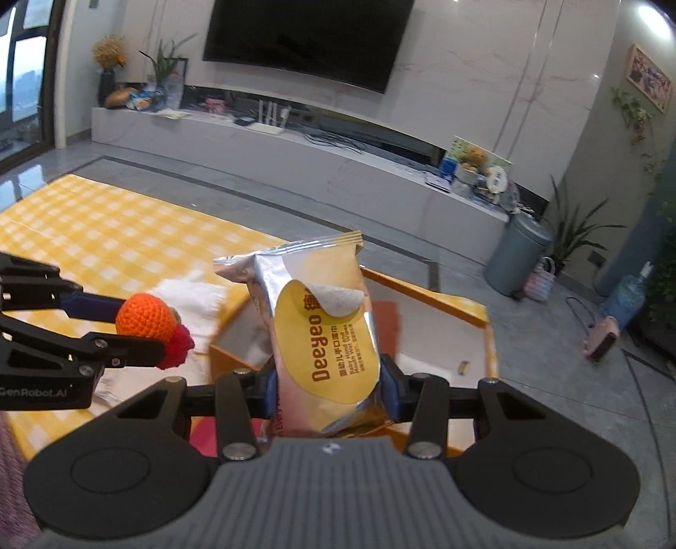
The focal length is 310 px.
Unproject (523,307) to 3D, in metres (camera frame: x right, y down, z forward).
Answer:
(1.010, 0.123, 1.486)

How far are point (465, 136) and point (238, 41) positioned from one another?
144.8 centimetres

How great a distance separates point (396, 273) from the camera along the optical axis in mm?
1418

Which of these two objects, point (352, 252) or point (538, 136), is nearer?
point (352, 252)

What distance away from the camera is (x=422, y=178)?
161.7cm

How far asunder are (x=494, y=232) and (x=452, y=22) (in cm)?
121.0

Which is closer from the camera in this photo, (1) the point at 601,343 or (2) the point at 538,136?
(1) the point at 601,343

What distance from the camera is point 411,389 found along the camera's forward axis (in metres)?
0.09

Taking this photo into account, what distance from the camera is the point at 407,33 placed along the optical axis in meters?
1.28

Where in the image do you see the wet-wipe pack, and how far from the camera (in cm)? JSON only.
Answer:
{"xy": [325, 338], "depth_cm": 11.6}

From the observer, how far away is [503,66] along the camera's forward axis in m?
1.24

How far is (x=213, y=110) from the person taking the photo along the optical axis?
1798 mm

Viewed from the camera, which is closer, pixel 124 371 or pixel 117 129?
pixel 124 371

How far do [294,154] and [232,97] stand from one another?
696mm

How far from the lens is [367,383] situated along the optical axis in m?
0.11

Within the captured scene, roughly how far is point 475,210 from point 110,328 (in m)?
1.65

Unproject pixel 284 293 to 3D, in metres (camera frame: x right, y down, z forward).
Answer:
(-0.018, 0.003, 0.117)

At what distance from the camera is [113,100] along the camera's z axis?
1.63 m

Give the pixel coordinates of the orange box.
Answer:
(427, 296)
